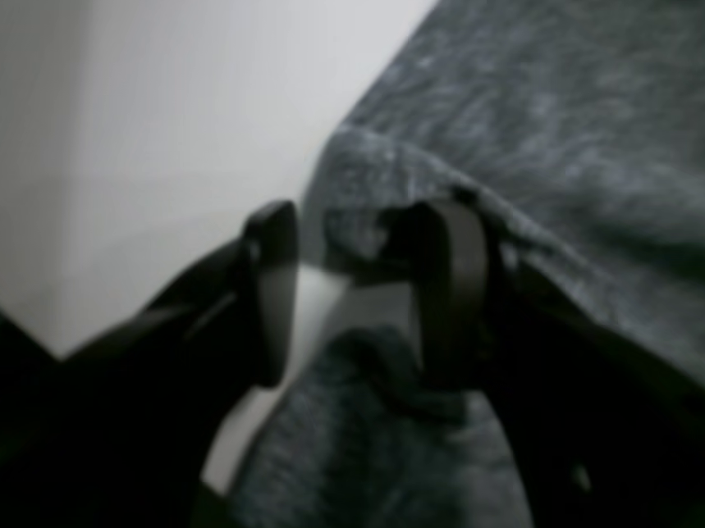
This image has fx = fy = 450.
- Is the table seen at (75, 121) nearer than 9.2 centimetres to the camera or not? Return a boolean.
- false
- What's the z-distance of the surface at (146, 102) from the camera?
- 12 centimetres
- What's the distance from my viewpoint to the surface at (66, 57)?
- 12 centimetres
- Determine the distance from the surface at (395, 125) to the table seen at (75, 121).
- 9 centimetres
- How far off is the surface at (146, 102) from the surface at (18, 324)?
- 7 centimetres
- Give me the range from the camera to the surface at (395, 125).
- 12 centimetres
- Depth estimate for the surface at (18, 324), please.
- 12 centimetres
